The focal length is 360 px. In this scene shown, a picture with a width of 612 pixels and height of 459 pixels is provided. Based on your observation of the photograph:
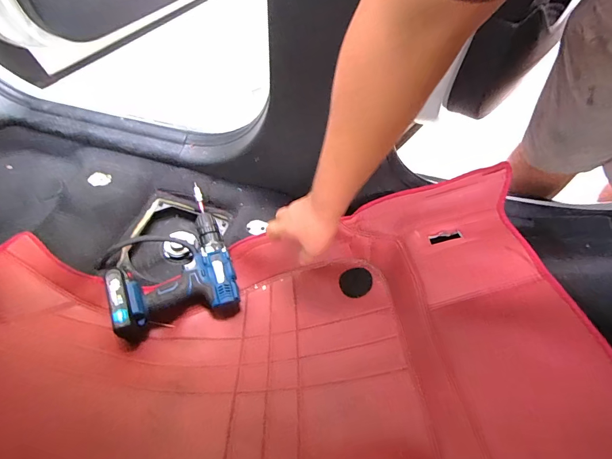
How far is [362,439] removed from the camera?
45.9 centimetres

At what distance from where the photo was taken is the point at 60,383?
1.699 feet

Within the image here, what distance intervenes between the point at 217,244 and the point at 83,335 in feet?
0.864

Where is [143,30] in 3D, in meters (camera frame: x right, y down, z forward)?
(-0.523, -0.639, 1.143)

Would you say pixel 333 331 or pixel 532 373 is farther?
pixel 333 331

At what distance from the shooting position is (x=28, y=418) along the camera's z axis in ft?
1.536

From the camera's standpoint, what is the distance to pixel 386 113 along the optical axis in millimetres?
352

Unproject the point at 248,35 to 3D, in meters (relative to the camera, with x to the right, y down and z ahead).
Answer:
(-0.230, -0.772, 1.413)

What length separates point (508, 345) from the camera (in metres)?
0.463

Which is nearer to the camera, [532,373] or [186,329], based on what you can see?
[532,373]

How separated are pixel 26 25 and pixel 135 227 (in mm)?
660

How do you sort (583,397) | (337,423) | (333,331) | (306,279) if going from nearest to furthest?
(583,397) → (337,423) → (333,331) → (306,279)

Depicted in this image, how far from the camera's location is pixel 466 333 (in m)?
0.492

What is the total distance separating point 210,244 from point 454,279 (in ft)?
1.352

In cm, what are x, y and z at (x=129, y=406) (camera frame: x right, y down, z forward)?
(-25.6, 25.7, 51.5)

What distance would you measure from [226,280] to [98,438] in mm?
279

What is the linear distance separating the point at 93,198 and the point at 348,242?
0.518m

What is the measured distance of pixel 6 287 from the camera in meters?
0.580

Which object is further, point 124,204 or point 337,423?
point 124,204

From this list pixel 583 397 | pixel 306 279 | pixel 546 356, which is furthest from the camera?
pixel 306 279

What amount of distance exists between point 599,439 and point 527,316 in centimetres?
14.3

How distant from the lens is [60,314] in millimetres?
598

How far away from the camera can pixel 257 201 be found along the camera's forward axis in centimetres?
70.9
